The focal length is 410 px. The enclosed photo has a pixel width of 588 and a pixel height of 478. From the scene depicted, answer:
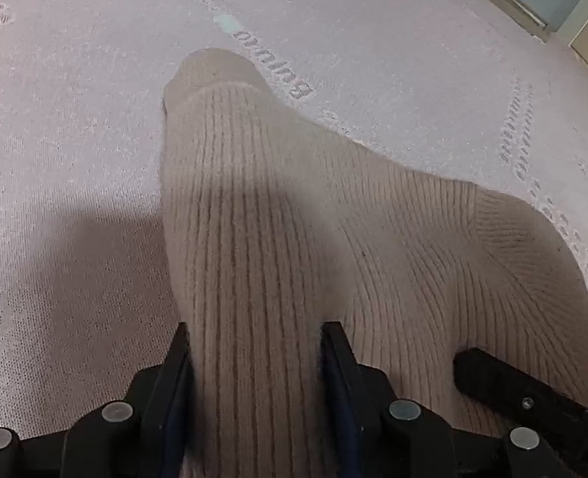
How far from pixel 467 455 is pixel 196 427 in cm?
6.4

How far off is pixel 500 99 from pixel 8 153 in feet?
1.865

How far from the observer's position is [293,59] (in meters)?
0.334

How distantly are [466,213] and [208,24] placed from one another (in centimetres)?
26.5

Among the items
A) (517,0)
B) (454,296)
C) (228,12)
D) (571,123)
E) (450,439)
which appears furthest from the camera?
(517,0)

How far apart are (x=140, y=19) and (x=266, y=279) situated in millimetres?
288

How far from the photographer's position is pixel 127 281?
17.5cm

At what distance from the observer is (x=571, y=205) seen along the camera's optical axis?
41.4 cm

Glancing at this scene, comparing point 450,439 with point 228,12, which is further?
point 228,12

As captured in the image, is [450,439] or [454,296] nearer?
[450,439]

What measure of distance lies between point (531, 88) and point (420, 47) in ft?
1.012

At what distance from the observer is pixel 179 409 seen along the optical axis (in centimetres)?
8.7

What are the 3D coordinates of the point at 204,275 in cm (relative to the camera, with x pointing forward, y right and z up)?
(12.0, -2.7, -1.1)

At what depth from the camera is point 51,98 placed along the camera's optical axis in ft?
0.700

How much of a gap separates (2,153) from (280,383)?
0.637 feet

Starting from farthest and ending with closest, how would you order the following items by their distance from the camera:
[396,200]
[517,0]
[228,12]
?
[517,0] > [228,12] > [396,200]

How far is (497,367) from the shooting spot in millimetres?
148

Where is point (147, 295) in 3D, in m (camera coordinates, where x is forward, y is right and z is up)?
(0.175, -0.065, -0.026)

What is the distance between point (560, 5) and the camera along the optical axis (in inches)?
57.20

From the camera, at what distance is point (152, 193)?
20.4 centimetres

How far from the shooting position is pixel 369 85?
356 mm

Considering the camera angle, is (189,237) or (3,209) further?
(3,209)

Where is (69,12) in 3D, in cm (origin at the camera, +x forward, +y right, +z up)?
(26.8, -18.6, 19.1)
